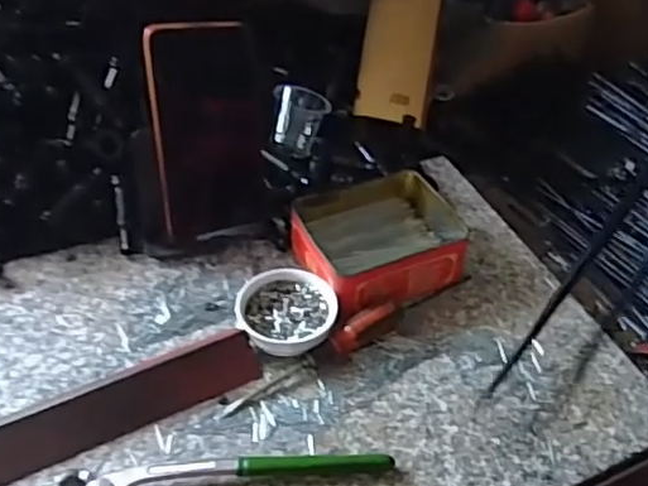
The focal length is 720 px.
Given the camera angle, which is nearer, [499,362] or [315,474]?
[315,474]

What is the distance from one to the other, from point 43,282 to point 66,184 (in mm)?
82

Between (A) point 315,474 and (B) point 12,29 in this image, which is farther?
(B) point 12,29

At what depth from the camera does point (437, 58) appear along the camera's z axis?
0.839 metres

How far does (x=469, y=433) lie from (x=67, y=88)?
1.411 ft

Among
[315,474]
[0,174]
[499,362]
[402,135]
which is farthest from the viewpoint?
[402,135]

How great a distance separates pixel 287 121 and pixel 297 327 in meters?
0.204

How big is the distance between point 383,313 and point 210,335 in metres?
0.132

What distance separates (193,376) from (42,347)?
11.3cm

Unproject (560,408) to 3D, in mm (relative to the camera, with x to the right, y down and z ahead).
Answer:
(172, 121, 513)

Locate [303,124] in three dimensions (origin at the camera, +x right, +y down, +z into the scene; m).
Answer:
(-0.017, -0.107, 0.663)

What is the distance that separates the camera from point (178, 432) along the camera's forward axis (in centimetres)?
49.6

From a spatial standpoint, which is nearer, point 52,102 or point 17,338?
point 17,338

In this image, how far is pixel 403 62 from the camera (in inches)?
29.73

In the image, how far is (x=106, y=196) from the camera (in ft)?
2.053

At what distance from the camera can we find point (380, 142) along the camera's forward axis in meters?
0.723

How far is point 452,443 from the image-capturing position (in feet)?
1.605

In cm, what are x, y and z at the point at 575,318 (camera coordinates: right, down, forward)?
(20.7, 6.2, 58.0)

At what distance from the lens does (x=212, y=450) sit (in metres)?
0.486

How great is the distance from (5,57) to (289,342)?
0.333 metres

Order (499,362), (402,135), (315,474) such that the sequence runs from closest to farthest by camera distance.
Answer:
1. (315,474)
2. (499,362)
3. (402,135)

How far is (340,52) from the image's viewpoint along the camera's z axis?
2.578 ft

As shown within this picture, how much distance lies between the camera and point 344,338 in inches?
20.94
